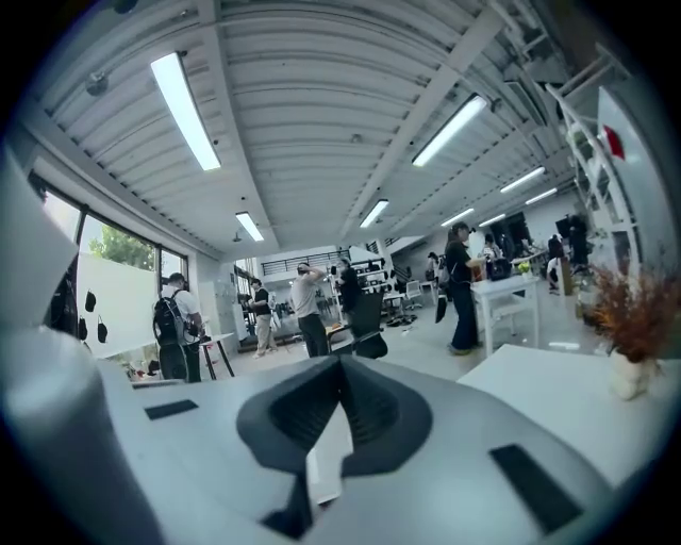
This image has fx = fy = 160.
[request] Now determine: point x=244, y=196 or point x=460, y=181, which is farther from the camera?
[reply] Point x=460, y=181.
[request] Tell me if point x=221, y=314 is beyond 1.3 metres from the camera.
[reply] Yes.
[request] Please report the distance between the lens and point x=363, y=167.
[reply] 2.27 metres.
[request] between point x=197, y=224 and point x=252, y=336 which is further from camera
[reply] Point x=252, y=336.
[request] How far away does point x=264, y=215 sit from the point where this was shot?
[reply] 2.69 metres.
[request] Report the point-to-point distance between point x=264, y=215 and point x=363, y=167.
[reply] 1.91 metres.
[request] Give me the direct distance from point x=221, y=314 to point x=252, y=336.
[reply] 1.27 metres.
